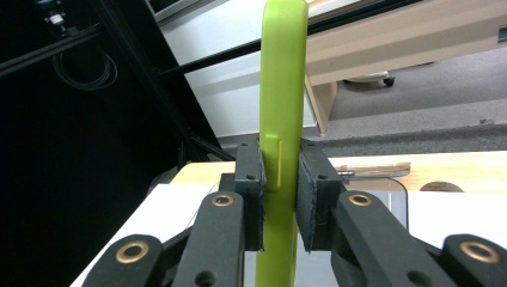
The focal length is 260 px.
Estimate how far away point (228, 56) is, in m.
1.152
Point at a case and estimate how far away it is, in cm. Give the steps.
Pixel: (281, 120)
Edge pixels: (260, 142), (299, 144)
Span in pixels = sqrt((299 - 260)^2 + (144 - 142)^2) = 39 px
True span ≈ 1.4 cm
Depth = focal length * true span / span in pixels = 260 * 1.4 / 39 = 9.3 cm
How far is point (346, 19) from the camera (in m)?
0.893
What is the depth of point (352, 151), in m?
1.395
